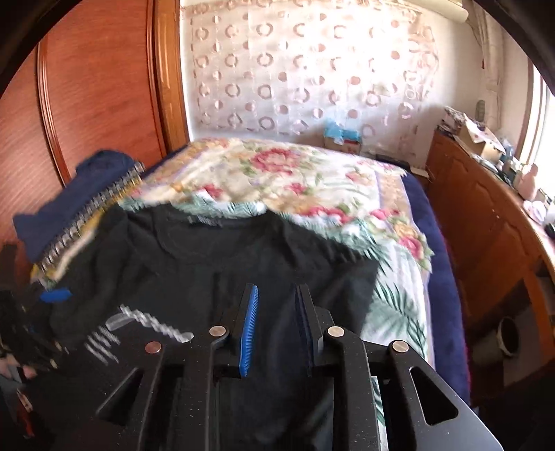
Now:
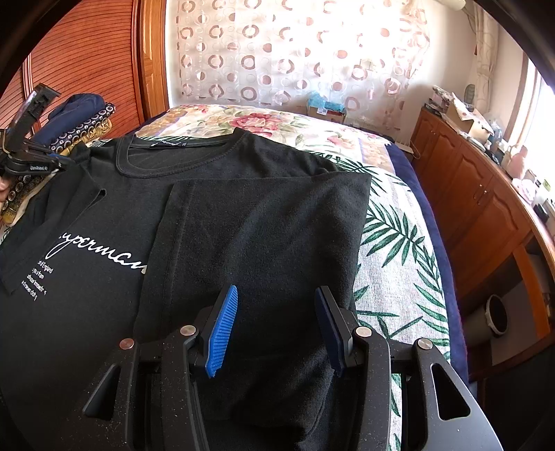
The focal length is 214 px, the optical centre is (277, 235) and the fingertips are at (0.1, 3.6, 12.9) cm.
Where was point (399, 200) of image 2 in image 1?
[403, 277]
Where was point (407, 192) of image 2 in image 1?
[411, 266]
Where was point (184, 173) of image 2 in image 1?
[226, 260]
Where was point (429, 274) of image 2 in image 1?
[419, 343]
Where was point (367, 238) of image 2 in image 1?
[372, 319]
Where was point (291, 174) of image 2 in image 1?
[316, 265]
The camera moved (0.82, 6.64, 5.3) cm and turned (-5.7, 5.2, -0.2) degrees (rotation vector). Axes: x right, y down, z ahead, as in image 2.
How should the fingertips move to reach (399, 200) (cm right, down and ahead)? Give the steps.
Same point in image 1: (403, 277)
Lens distortion: too large to triangulate
Depth by eye ≈ 20.0 cm
Right of the camera ≈ 12.9 cm
Down from the camera ≈ -3.8 cm
From the fingertips = (right, down, depth) - fingertips = (12.9, -3.8, 20.0) - (0.1, 3.6, 12.9) = (12.8, -7.4, 7.1) cm
Would the fingertips close on that exact spot? no
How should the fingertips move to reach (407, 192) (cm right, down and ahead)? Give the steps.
Same point in image 1: (411, 266)
Lens distortion: too large to triangulate
Depth by eye ≈ 21.2 cm
Right of the camera ≈ 15.0 cm
Down from the camera ≈ -5.1 cm
From the fingertips = (right, down, depth) - fingertips = (15.0, -5.1, 21.2) - (0.1, 3.6, 12.9) = (14.9, -8.7, 8.3) cm
Would the fingertips close on that exact spot? no
